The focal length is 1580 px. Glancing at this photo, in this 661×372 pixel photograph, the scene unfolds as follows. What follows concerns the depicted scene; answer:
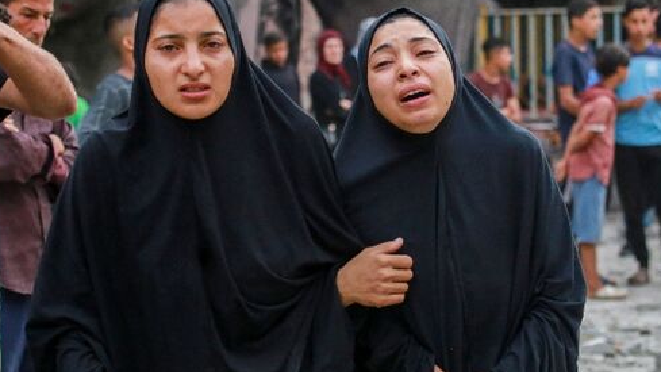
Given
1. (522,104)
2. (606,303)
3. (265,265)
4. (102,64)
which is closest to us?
(265,265)

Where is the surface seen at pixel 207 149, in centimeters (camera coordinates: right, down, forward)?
(-26, -8, 337)

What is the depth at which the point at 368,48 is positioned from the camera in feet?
11.9

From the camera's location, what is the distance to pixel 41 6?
5.25 meters

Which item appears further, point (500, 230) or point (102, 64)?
point (102, 64)

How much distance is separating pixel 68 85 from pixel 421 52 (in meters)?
0.86

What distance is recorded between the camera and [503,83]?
1213cm

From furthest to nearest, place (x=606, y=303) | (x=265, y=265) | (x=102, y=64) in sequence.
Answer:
(x=102, y=64) > (x=606, y=303) > (x=265, y=265)

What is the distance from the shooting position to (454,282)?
348 centimetres

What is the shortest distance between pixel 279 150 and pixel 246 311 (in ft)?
1.18

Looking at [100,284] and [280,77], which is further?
[280,77]

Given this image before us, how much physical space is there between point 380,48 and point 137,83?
0.57 metres

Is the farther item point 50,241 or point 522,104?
point 522,104

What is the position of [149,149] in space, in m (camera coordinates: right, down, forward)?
(-0.39, -0.08, 3.38)

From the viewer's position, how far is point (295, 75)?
38.3 feet

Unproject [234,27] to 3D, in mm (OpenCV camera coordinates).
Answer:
(-208, -344, 3446)

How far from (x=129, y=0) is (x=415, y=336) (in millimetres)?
9165

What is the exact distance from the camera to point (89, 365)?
10.8ft

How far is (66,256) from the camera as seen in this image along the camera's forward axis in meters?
3.35

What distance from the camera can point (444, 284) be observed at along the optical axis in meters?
3.48

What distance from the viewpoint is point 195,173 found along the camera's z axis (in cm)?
334

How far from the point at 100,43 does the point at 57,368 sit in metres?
9.54

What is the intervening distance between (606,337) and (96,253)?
616 cm
